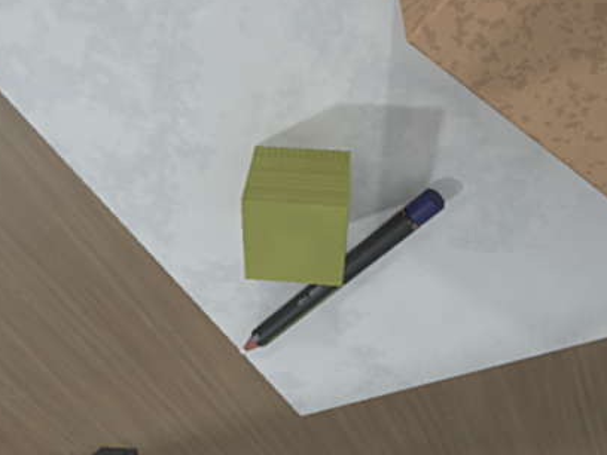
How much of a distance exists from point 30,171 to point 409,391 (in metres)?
0.182

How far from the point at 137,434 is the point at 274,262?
17.9 centimetres

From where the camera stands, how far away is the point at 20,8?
17.0 cm

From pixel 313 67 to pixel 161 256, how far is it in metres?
0.097

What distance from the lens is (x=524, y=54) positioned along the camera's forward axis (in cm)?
12.3

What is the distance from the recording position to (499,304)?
0.757 ft

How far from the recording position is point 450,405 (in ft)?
0.898

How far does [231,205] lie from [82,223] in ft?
0.191

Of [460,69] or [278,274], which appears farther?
[278,274]

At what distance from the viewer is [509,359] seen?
0.821 feet

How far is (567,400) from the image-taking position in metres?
0.265

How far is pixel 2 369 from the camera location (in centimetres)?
28.3

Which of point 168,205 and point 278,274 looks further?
point 168,205

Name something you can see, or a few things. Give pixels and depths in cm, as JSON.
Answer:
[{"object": "block", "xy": [296, 214], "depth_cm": 17.1}, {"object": "pen", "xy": [353, 266], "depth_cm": 21.3}]

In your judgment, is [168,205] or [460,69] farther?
[168,205]

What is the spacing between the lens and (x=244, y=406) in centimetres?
28.7

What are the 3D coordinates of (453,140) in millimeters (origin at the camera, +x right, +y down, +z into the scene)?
(47, -27, 187)

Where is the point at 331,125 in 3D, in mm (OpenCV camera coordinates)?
(9, -32, 187)
